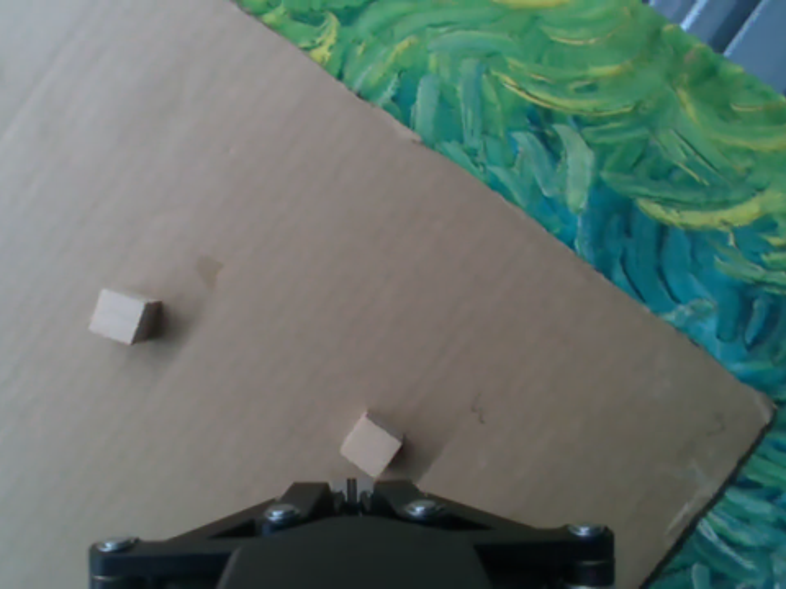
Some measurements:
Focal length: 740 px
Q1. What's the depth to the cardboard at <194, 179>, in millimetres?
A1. 334 millimetres

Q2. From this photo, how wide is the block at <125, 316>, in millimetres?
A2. 26 millimetres

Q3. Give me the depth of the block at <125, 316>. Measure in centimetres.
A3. 32 centimetres

